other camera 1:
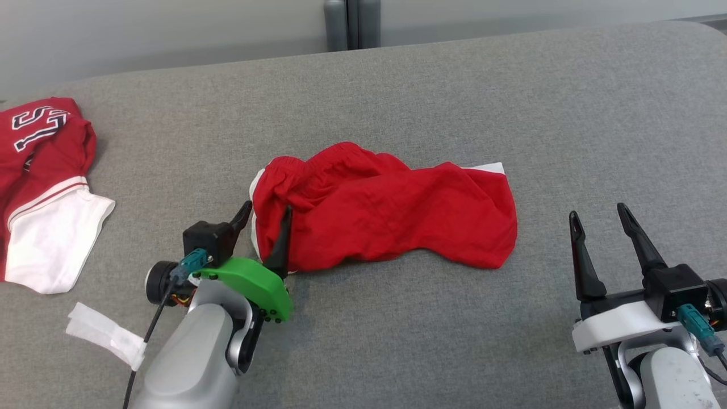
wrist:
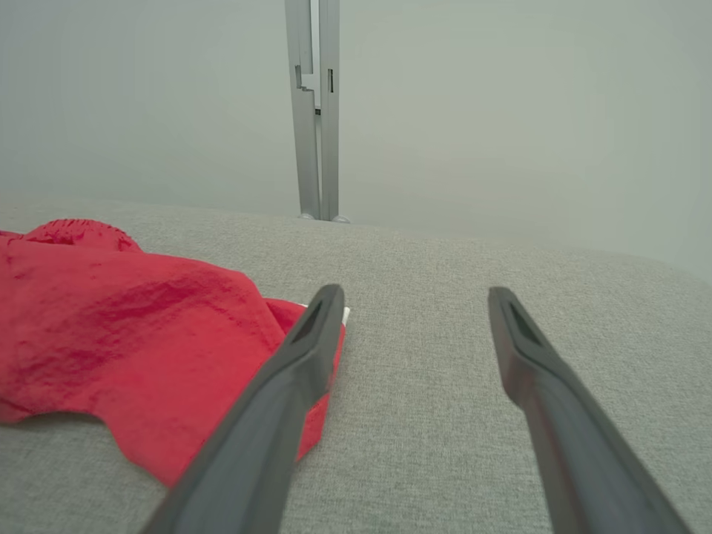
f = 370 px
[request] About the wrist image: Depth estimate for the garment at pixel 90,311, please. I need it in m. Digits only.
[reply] 0.204
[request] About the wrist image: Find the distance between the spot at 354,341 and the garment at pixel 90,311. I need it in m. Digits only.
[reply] 0.149
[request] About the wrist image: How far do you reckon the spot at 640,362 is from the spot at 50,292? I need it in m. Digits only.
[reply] 0.374
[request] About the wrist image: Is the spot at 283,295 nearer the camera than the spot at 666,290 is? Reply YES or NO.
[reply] YES
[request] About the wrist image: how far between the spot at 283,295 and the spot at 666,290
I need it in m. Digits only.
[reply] 0.383
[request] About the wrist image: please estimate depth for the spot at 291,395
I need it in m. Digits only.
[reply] 0.076
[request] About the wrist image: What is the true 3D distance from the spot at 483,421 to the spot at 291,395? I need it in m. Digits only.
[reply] 0.167
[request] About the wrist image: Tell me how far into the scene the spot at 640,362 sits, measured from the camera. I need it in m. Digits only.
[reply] 0.246
